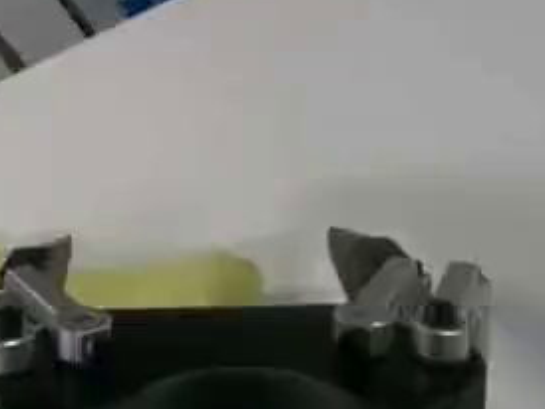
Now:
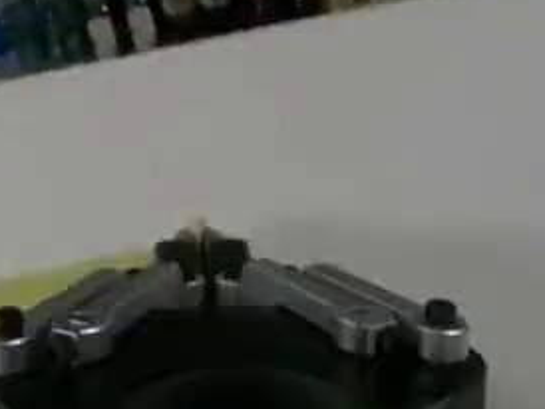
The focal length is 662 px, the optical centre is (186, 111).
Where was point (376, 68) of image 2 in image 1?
out of view
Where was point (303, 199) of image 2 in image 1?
out of view
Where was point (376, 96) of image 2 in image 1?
out of view
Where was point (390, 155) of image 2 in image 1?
out of view
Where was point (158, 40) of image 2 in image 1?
out of view
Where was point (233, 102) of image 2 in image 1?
out of view
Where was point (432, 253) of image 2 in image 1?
out of view
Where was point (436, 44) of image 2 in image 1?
out of view
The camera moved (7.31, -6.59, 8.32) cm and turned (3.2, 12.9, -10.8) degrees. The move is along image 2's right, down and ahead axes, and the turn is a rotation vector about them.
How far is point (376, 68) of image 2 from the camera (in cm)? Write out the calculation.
Same point in image 1: out of view, so can't triangulate
Depth by eye ≈ 35.1 cm
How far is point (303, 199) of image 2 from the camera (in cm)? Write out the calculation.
Same point in image 1: out of view, so can't triangulate
Depth by eye ≈ 28.7 cm
